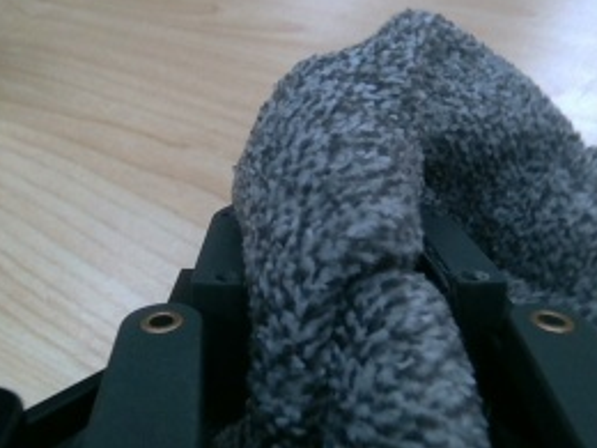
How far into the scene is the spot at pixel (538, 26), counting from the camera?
That's 234 mm.

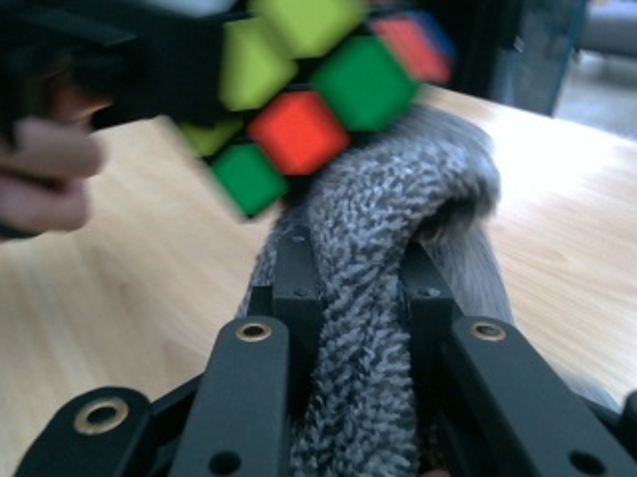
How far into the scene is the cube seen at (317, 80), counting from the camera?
That's 90 mm.

